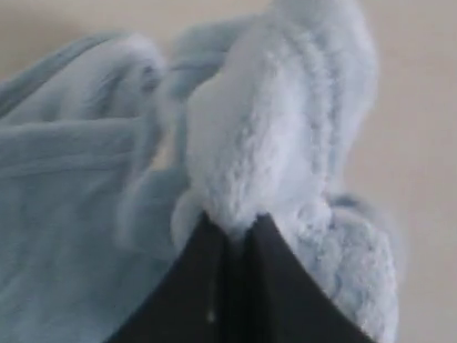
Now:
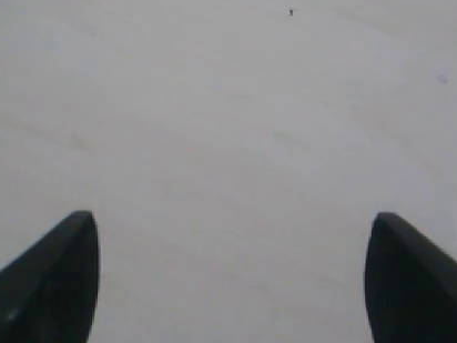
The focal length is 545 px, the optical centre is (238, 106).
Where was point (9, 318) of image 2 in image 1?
on the gripper
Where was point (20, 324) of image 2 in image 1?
on the gripper
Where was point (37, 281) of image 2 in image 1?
on the gripper
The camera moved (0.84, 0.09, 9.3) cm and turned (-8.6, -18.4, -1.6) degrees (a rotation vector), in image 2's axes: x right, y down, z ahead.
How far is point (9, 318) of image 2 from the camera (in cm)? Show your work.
In image 1: it moves with the camera, so can't triangulate
Estimated depth ≈ 7.6 cm
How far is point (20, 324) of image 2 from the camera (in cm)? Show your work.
In image 1: it moves with the camera, so can't triangulate
Estimated depth ≈ 7.7 cm
